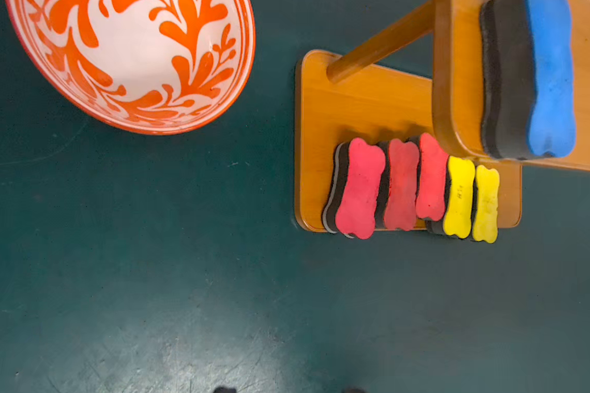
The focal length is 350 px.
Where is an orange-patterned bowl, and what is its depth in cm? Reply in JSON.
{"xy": [128, 2], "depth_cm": 20.5}
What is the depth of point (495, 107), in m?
0.16
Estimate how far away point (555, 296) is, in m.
0.45
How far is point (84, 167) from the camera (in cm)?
20.9
